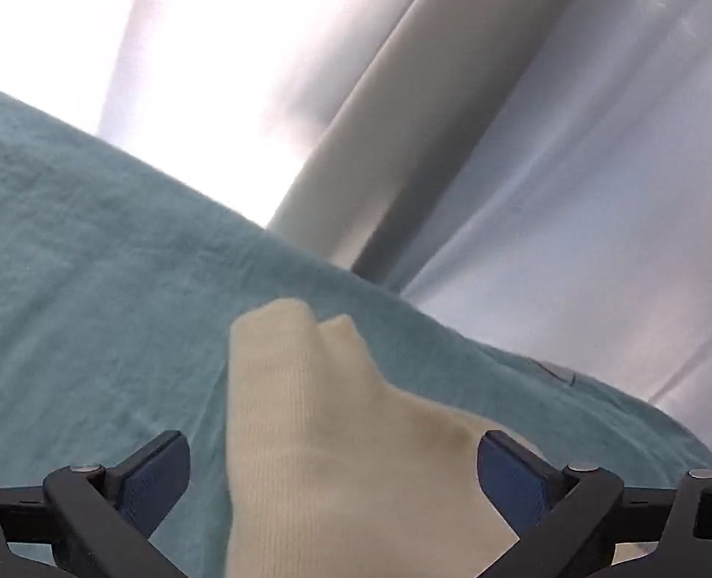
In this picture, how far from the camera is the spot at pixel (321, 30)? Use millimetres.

364

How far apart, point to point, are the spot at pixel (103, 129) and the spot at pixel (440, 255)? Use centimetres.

32.1

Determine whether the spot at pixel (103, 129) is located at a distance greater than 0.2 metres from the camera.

yes

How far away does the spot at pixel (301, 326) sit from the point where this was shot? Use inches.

12.1

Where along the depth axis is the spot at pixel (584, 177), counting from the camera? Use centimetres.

43.5

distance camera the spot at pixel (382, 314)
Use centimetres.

41.7

